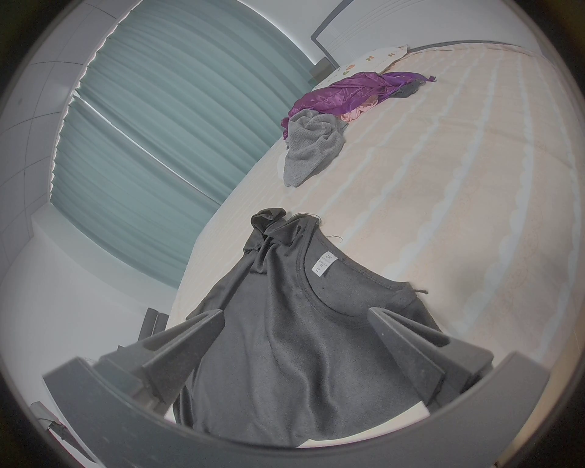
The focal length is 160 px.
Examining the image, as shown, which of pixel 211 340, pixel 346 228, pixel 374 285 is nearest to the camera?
pixel 211 340

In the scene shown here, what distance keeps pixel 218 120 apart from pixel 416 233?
164.3 centimetres

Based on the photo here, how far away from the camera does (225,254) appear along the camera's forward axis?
1.606 feet

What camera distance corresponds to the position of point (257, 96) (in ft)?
3.69

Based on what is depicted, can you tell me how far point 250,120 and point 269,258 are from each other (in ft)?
4.89

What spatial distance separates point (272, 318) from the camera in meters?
0.18

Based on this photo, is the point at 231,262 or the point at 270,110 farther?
the point at 270,110

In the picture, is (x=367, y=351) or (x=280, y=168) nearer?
(x=367, y=351)

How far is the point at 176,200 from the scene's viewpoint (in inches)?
55.84

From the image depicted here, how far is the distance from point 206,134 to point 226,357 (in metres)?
1.63

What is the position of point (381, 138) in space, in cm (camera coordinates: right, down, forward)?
(16.9, -18.1, 24.4)

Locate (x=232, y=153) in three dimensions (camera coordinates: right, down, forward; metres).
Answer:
(-0.563, -0.769, 1.349)

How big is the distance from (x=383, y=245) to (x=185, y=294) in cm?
83.1

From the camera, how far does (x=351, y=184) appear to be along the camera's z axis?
24.3cm

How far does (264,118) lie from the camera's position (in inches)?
49.06

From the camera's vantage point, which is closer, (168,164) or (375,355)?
(375,355)

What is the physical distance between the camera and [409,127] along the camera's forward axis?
20.3 cm

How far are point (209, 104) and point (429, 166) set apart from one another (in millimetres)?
1658

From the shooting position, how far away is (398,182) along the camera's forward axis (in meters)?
0.18

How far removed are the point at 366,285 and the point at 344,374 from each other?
0.09 meters

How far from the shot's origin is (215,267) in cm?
49.8

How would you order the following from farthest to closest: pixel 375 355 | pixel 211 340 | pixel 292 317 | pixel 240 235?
pixel 240 235, pixel 292 317, pixel 375 355, pixel 211 340

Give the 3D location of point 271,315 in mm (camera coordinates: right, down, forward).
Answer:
(-26, 100, 182)
